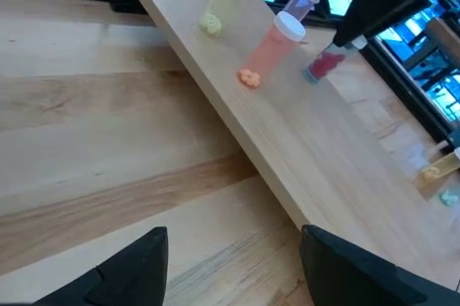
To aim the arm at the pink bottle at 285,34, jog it 5.2 cm right and 7.8 cm up.
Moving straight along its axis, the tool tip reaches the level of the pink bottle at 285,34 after 17.9 cm.
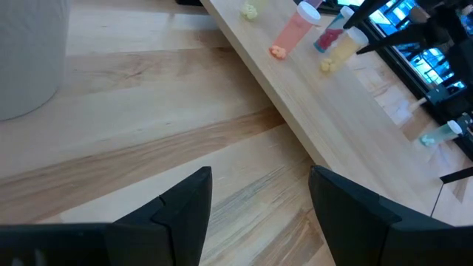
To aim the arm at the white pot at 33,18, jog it 12.1 cm left and 7.1 cm up.
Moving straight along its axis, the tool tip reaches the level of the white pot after 4.4 cm.
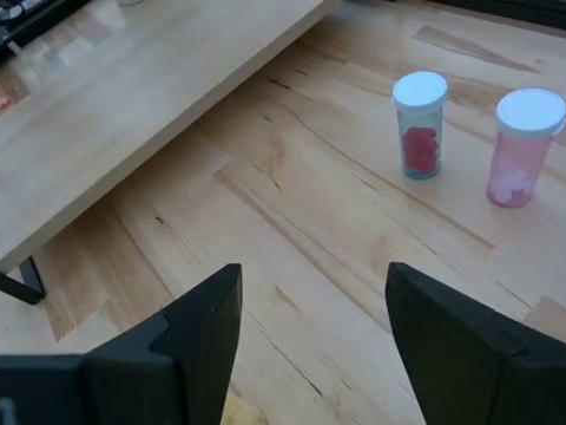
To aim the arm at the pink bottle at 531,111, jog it 10.1 cm right and 3.8 cm up.
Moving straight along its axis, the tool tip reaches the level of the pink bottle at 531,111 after 8.0 cm.
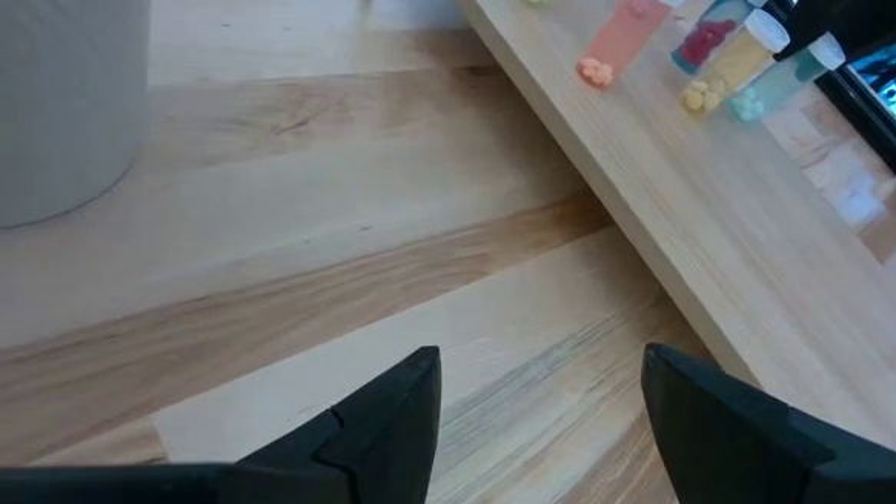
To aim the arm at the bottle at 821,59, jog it 17.9 cm right and 7.9 cm up.
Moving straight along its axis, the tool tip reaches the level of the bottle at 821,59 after 21.9 cm.
